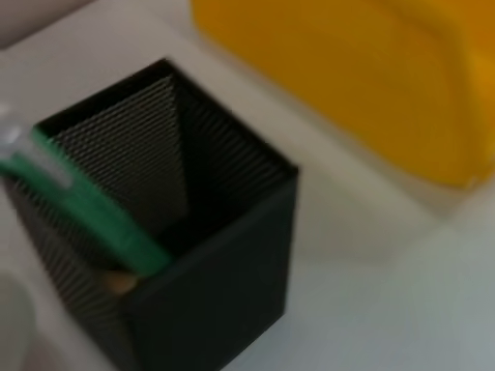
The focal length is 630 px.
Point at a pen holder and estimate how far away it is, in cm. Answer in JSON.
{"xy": [201, 182], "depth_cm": 26.8}
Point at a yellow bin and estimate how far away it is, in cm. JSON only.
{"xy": [438, 50], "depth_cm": 25.4}
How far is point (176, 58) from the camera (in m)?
0.374
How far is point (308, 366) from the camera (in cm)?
27.0
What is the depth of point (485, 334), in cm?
28.9
